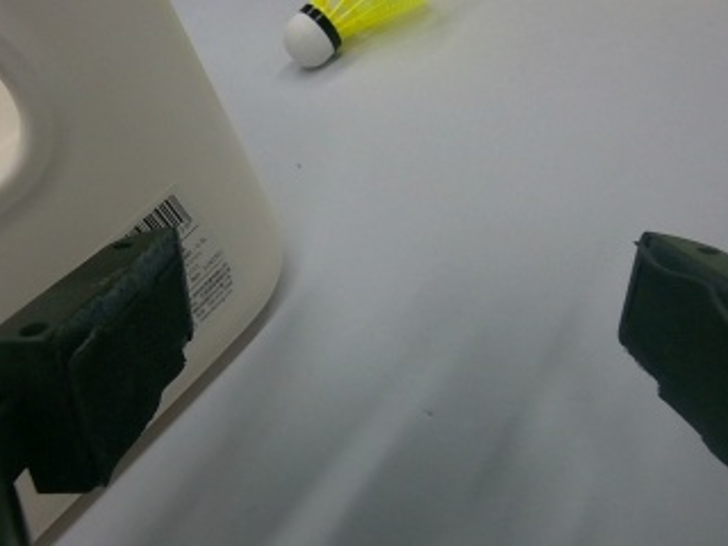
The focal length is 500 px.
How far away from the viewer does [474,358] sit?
13.6cm

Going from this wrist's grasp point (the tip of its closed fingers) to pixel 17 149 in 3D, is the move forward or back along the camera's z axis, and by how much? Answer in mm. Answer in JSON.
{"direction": "back", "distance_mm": 27}

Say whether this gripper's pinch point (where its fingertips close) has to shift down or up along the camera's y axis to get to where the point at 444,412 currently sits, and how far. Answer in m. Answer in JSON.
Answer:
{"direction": "down", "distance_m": 0.035}

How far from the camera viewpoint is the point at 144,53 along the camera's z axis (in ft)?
0.348

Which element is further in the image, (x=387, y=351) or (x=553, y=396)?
(x=387, y=351)

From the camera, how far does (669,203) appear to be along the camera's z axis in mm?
151

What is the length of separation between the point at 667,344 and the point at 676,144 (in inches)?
4.50

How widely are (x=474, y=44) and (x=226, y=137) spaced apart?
15.6cm

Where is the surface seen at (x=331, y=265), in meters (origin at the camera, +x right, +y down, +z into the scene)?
(-0.011, -0.003, 0.172)

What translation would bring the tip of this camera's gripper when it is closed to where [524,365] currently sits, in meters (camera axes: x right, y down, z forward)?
(0.031, 0.023, 0.020)

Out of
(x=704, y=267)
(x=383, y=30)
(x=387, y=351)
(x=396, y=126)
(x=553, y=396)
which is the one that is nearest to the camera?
(x=704, y=267)

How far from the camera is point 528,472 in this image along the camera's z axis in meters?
0.114

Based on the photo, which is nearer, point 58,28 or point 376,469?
point 58,28

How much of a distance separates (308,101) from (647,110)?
0.490 ft

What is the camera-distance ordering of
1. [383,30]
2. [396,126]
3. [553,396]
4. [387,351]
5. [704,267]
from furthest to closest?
[383,30] > [396,126] > [387,351] > [553,396] > [704,267]

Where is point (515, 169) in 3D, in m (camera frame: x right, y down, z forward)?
(0.055, -0.038, 0.178)

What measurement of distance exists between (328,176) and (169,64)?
96 mm

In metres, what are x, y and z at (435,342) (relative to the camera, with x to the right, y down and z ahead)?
(0.021, 0.020, 0.143)

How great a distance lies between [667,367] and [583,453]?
4.0 cm

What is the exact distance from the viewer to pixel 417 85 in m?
0.228

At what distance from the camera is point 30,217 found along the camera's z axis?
92 mm

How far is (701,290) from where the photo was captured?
0.245 feet

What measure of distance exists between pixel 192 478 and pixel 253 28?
11.20 inches

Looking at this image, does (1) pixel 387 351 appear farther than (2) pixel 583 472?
Yes

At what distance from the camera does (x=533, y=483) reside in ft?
0.370

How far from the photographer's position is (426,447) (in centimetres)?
12.4

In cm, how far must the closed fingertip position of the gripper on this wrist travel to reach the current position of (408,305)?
4.3
